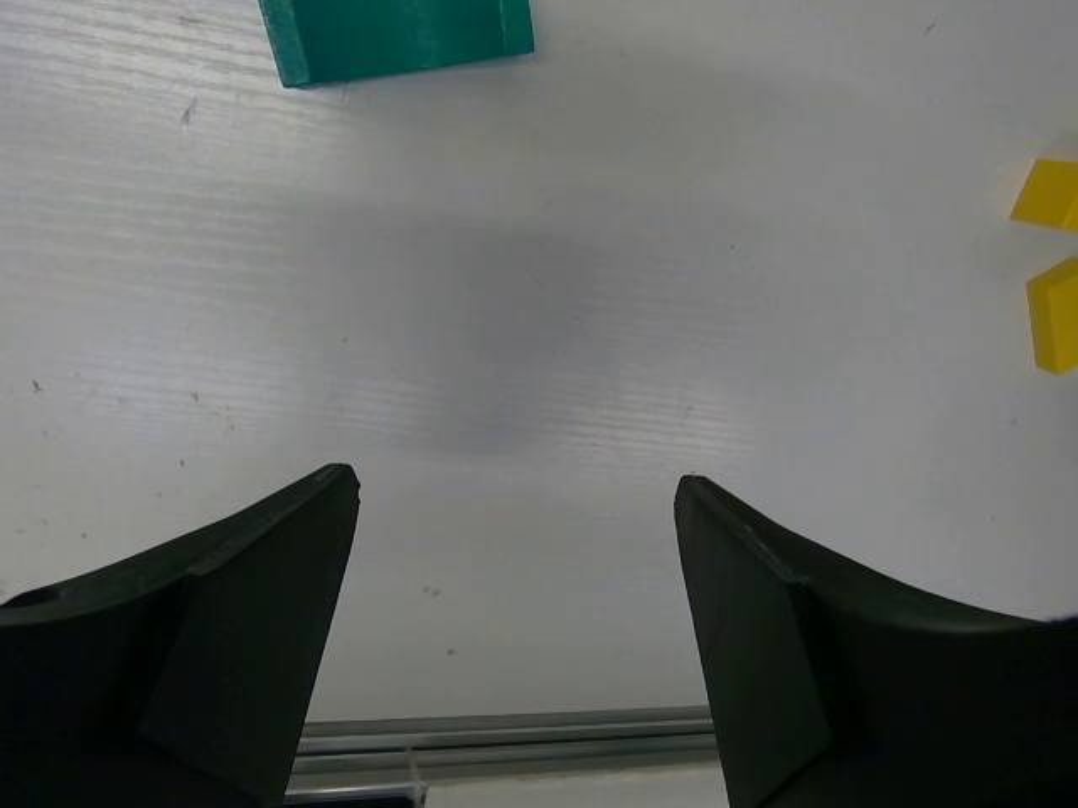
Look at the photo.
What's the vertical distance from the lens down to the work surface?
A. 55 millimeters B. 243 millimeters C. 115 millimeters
B.
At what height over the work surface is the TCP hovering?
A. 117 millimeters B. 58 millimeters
A.
